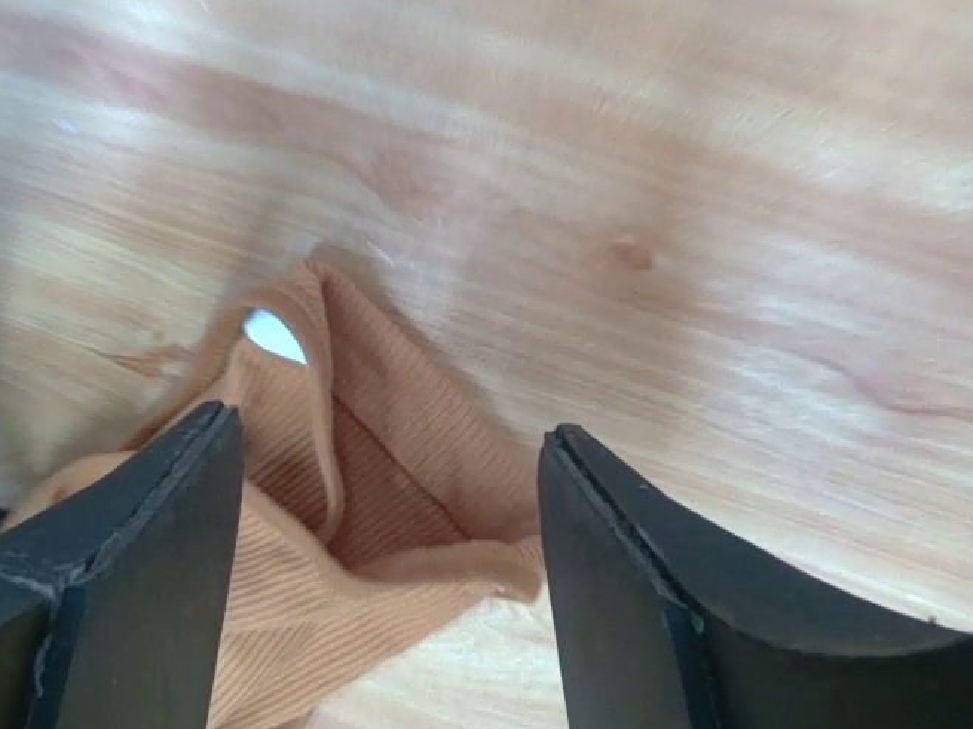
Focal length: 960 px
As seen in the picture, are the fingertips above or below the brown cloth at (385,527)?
above
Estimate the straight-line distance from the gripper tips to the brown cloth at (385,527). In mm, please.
74 mm
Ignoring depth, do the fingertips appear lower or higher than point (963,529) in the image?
higher
